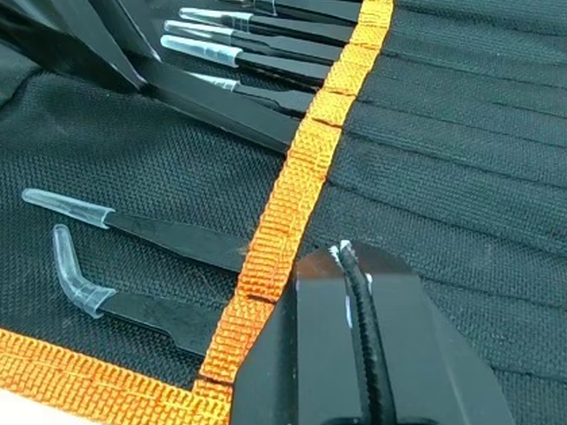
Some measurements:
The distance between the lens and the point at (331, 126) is 13.0 cm.
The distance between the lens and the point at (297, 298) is 7.4 cm.
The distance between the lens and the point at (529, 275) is 10.5 cm.
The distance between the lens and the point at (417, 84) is 14.6 cm.
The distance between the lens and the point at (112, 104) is 14.1 cm.
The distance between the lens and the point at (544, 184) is 11.6 cm.
